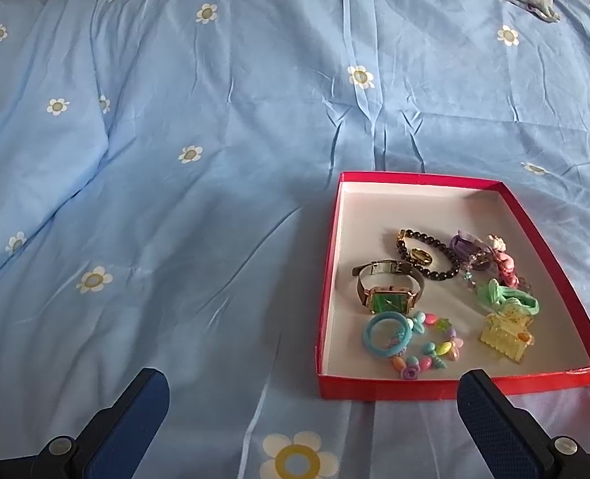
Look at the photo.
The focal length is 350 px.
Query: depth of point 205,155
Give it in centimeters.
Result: 58.5 centimeters
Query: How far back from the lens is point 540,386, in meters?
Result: 0.171 meters
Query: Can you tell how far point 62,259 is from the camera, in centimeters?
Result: 40.8 centimeters
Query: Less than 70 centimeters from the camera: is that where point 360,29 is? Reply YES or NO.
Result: YES
